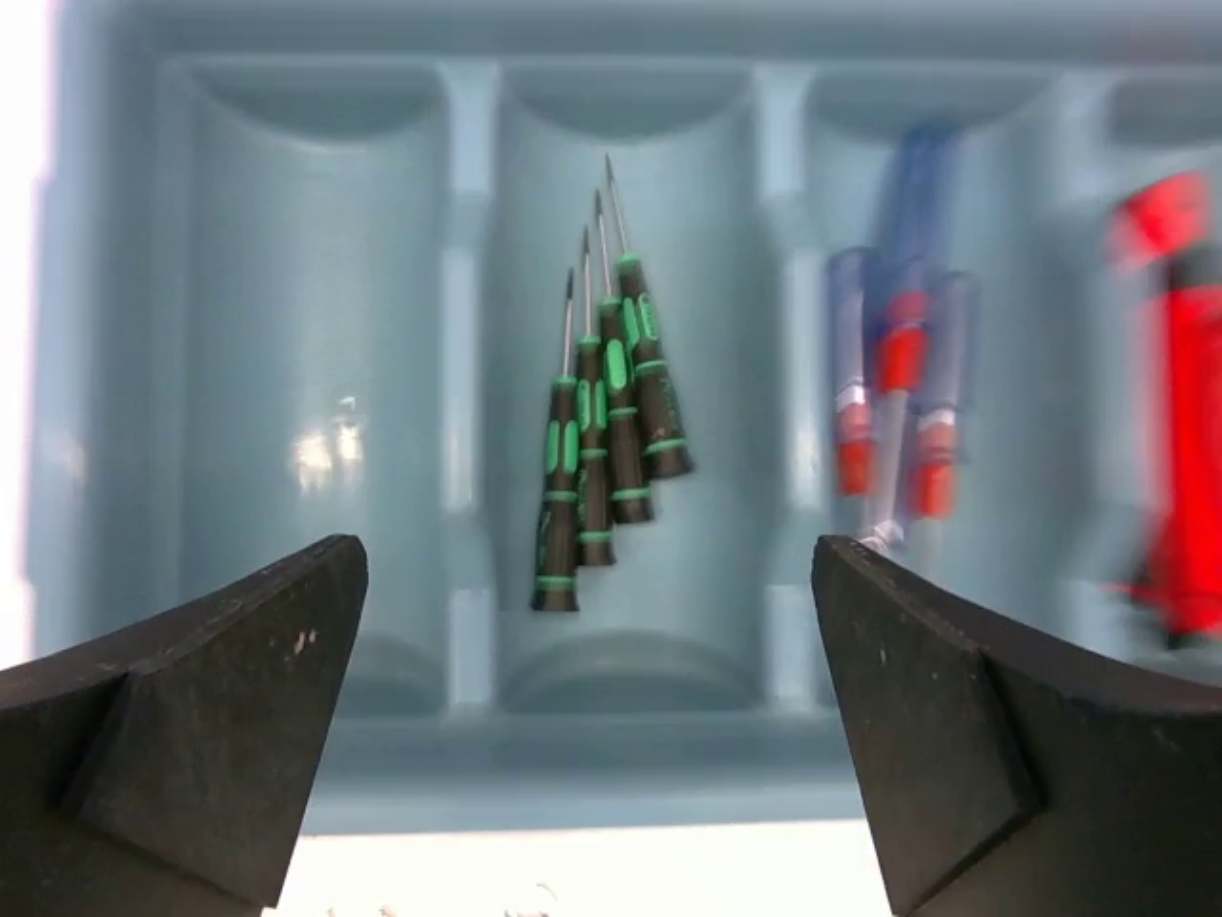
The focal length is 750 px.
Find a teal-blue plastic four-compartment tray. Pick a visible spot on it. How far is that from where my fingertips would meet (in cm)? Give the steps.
Where the fingertips would meet: at (587, 550), depth ~ 14.9 cm
Teal-blue plastic four-compartment tray: at (316, 205), depth ~ 33.6 cm
Ahead = object depth - fingertip depth = 33.6 - 14.9 = 18.7 cm
Right of the fingertips ~ -13.0 cm
Down from the fingertips ~ -13.6 cm
Distance = sqrt(ahead**2 + right**2 + down**2) = sqrt(18.7**2 + (-13.0)**2 + (-13.6)**2) = 26.5 cm
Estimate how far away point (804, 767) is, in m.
0.257
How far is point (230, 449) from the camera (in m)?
0.310
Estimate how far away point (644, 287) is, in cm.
34.1
